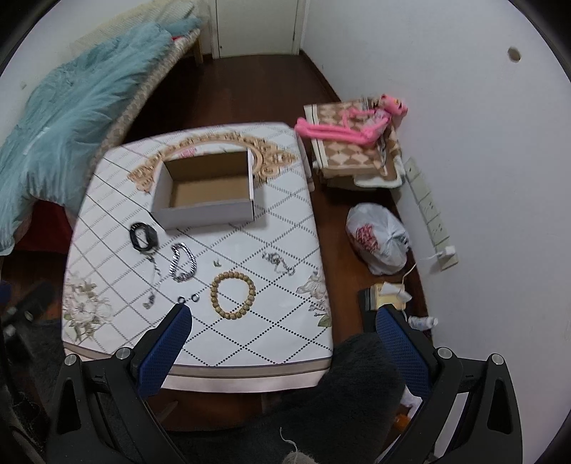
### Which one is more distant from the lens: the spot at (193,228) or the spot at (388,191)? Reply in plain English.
I'd go with the spot at (388,191).

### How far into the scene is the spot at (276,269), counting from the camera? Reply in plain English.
Roughly 36.7 cm from the viewpoint.

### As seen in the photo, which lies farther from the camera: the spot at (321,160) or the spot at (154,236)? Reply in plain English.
The spot at (321,160) is farther.

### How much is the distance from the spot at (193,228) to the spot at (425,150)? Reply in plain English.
It comes to 78.7 cm.

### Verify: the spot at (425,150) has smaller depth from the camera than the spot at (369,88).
yes

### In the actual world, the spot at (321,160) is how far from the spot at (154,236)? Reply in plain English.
Around 65.3 cm, point to point.

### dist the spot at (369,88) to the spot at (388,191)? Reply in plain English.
~55.6 cm

